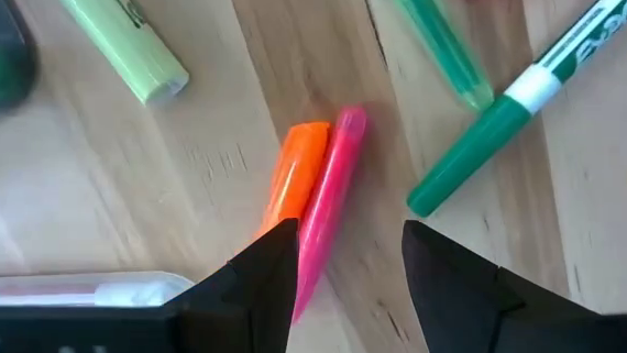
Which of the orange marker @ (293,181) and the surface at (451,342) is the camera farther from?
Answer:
orange marker @ (293,181)
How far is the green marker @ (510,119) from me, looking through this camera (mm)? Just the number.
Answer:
106
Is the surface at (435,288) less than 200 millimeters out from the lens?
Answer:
Yes
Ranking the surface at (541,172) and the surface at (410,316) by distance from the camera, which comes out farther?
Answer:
surface at (410,316)
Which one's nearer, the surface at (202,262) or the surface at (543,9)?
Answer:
surface at (543,9)
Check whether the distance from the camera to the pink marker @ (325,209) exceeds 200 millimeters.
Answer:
No
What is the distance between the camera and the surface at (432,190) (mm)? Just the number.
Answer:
117
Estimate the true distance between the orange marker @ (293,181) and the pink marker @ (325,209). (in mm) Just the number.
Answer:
14
